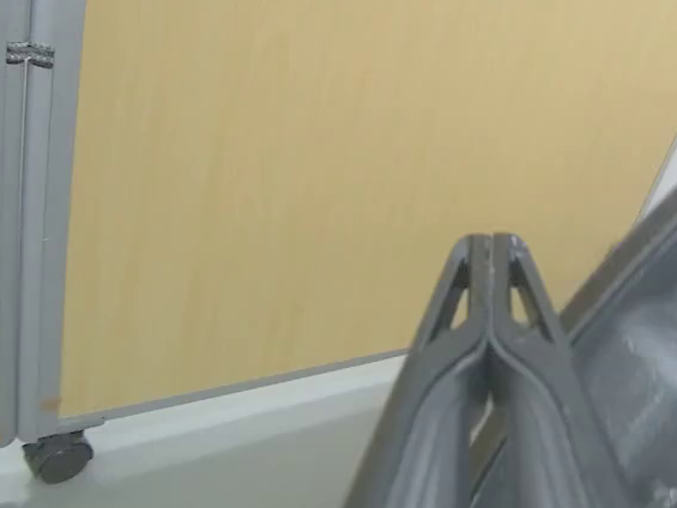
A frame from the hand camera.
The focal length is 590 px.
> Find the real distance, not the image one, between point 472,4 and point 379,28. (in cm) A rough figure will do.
14 cm.
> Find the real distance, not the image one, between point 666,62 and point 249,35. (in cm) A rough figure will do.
73 cm.
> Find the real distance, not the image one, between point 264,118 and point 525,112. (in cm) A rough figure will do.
39 cm.
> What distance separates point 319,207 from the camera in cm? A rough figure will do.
79 cm.
